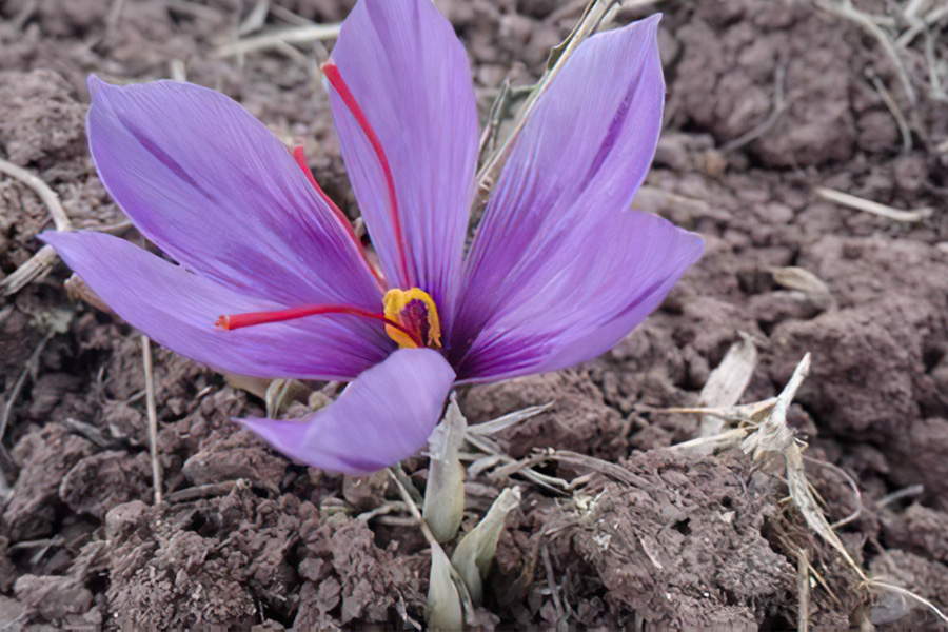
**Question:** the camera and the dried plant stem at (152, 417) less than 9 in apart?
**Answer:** yes

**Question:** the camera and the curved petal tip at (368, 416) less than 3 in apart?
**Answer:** no

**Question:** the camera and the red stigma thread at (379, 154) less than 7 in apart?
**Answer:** yes

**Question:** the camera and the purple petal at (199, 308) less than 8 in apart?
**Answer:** yes

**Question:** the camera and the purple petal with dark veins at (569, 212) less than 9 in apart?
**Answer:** yes

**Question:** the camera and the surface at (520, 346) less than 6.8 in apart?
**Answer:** yes

